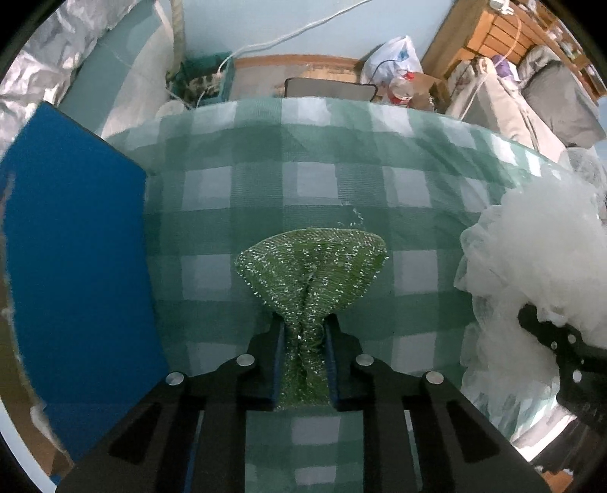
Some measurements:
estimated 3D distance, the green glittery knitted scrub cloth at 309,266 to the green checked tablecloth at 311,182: 0.063 meters.
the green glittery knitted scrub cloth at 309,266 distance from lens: 0.112 meters.
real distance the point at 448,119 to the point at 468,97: 0.762 meters.
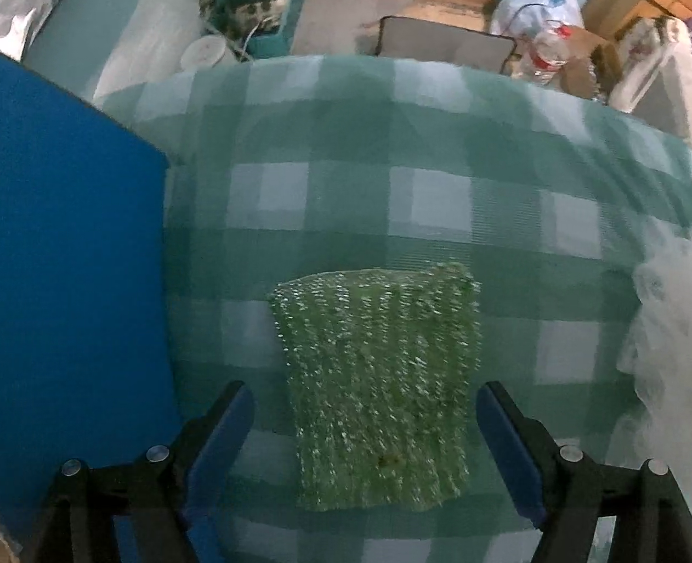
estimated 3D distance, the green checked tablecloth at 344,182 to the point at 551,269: 0.098 meters.
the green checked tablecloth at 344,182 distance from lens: 0.135 meters.
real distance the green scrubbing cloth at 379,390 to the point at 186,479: 0.078 meters.
